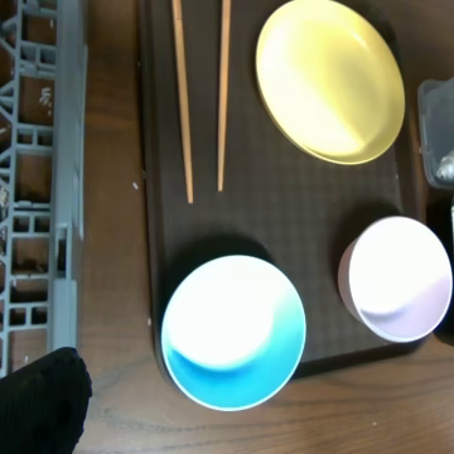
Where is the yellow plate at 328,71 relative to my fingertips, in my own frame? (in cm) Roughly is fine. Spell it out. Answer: right: six centimetres, up: three centimetres, forward: forty-one centimetres
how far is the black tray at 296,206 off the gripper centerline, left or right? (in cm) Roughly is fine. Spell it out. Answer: right: two centimetres
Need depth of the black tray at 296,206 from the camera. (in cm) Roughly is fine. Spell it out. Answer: forty-one centimetres
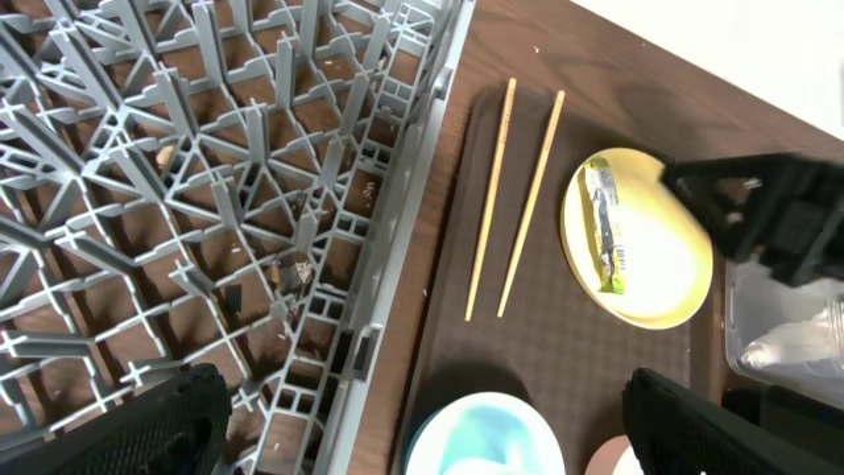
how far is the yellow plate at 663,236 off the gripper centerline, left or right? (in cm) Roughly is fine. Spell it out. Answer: right: twenty-five centimetres
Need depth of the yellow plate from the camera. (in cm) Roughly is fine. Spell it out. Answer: forty-five centimetres
